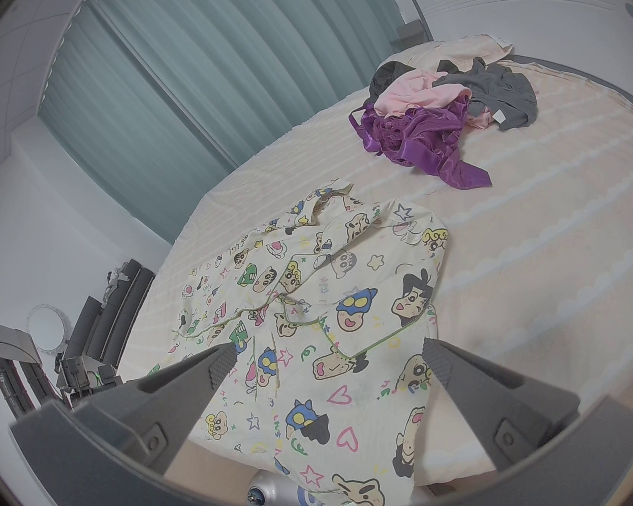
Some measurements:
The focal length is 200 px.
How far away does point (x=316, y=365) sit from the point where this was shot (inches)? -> 8 inches
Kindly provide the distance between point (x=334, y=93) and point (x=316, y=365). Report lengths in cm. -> 163 centimetres
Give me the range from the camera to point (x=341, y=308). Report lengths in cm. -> 21 centimetres
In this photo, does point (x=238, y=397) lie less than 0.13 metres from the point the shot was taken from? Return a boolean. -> false
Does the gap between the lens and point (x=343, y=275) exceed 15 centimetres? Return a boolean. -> true
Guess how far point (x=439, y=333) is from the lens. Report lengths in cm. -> 16 centimetres
